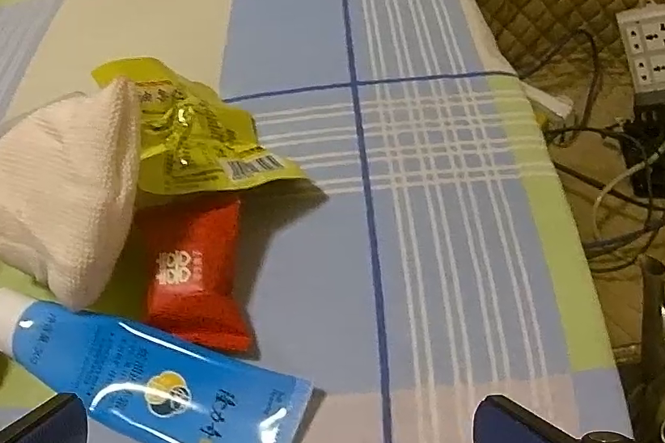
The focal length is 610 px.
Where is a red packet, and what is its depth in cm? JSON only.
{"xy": [193, 273], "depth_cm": 23.4}
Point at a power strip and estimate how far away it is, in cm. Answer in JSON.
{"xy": [650, 43], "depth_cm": 62.2}
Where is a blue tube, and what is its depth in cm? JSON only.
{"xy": [153, 384], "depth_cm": 22.0}
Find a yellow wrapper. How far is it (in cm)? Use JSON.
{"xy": [193, 136], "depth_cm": 26.9}
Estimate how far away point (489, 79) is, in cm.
30.8
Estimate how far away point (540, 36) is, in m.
0.698
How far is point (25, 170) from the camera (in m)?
0.224
